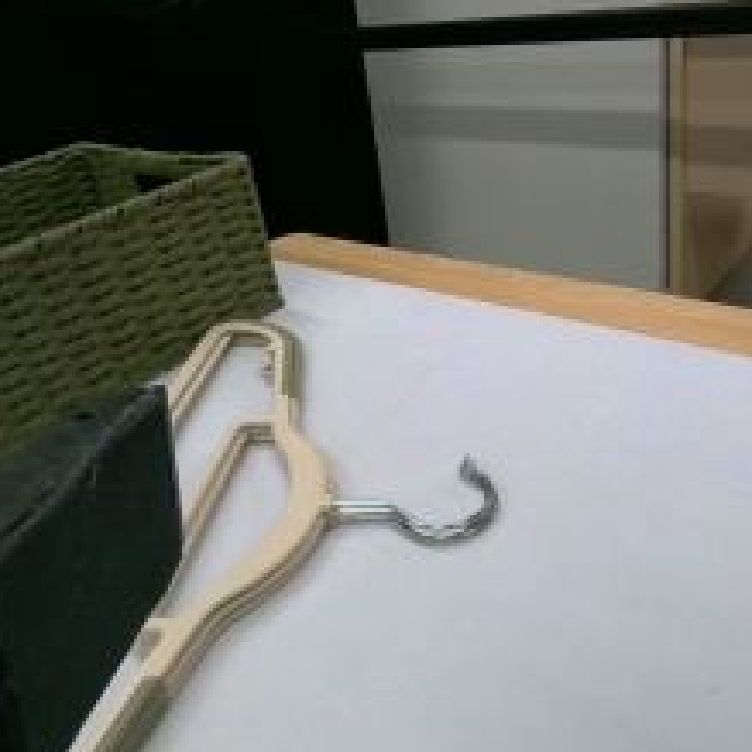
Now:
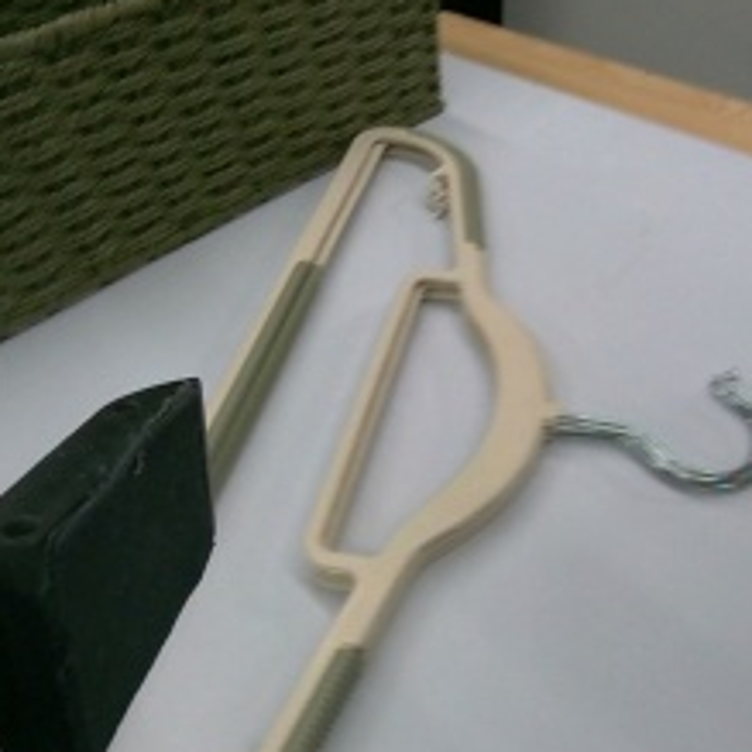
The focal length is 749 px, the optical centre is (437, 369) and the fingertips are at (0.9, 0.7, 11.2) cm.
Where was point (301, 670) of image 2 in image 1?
[116, 708]
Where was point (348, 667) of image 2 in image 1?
[149, 698]
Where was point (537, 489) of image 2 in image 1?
[319, 560]
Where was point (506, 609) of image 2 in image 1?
[283, 644]
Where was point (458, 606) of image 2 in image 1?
[251, 649]
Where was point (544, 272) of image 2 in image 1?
[343, 409]
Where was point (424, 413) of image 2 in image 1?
[236, 520]
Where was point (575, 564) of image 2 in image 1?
[340, 607]
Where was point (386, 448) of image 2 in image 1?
[204, 547]
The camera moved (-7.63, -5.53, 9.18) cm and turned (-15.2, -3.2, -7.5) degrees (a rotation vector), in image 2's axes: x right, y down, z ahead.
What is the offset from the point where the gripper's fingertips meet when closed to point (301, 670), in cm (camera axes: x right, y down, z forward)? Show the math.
Match in image 1: (116, 708)
Lens distortion: small
With the camera's turn undone = (116, 708) rotated by (15.2, 3.2, 7.5) degrees = (160, 449)
Shift in y = 449 - 670 = -221 px
Pixels from centre = 449 - 369 = 80 px
Depth = (focal length · move down - pixels from centre · move ahead) / shift = (749 · (-5.53) - 80 · 9.18) / (-221) = (-4141.97 - 734.4) / (-221) = -4876.37 / (-221) = 22.1 cm
Right of the camera = (x - centre x) · depth / focal length = (301 - 437) · 22.1 / 749 = -4.0 cm
Down from the camera = (y - centre y) · depth / focal length = (670 - 369) · 22.1 / 749 = 8.9 cm
Offset = (right, down, depth) - fingertips = (-4.0, 8.9, 22.1) - (0.9, 0.7, 11.2) = (-4.9, 8.2, 10.9) cm
Would closing now pinch that exact spot? no
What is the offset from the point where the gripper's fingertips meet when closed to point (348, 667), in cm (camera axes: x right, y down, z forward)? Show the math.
Match in image 1: (149, 698)
Lens distortion: small
With the camera's turn undone = (149, 698) rotated by (15.2, 3.2, 7.5) degrees = (189, 444)
Shift in y = 444 - 667 = -223 px
Pixels from centre = 444 - 369 = 75 px
Depth = (focal length · move down - pixels from centre · move ahead) / shift = (749 · (-5.53) - 75 · 9.18) / (-223) = (-4141.97 - 688.5) / (-223) = -4830.47 / (-223) = 21.7 cm
Right of the camera = (x - centre x) · depth / focal length = (348 - 437) · 21.7 / 749 = -2.6 cm
Down from the camera = (y - centre y) · depth / focal length = (667 - 369) · 21.7 / 749 = 8.6 cm
Offset = (right, down, depth) - fingertips = (-2.6, 8.6, 21.7) - (0.9, 0.7, 11.2) = (-3.5, 7.9, 10.5) cm
Would closing now pinch that exact spot? no
